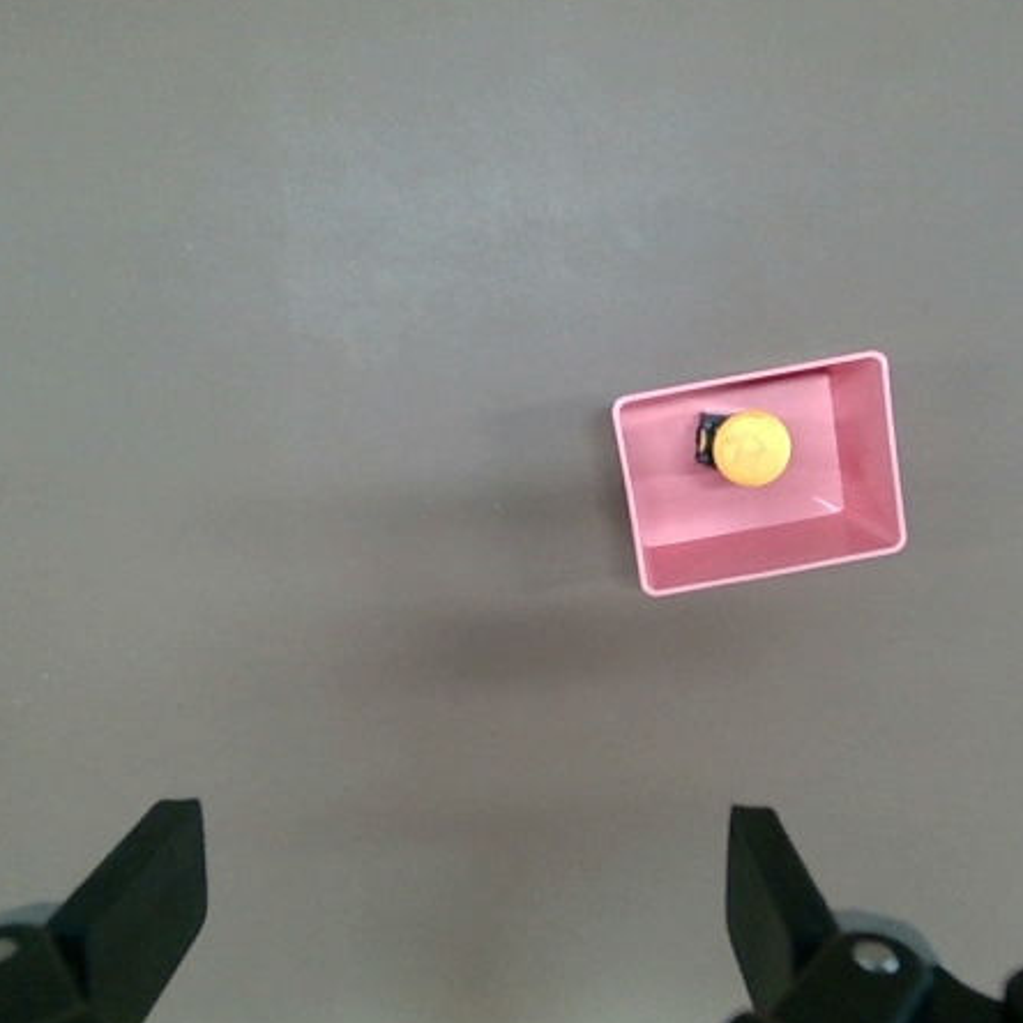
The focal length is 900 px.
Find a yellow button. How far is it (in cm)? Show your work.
Pixel: (749, 448)
Edges: (713, 448), (791, 448)
Apparent span = 791 − 713 = 78 px
True span ≈ 4.0 cm
Distance from the camera = focal length × true span / apparent span = 900 × 4.0 / 78 = 46.2 cm
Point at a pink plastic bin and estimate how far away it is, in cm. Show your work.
Pixel: (708, 533)
Edges: (628, 497), (894, 450)
Apparent span = √((894 − 628)² + (497 − 450)²) = 270 px
True span ≈ 15.1 cm
Distance from the camera = focal length × true span / apparent span = 900 × 15.1 / 270 = 50.3 cm
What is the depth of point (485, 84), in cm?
49.6
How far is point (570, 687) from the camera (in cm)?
55.9
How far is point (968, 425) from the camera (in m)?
0.533
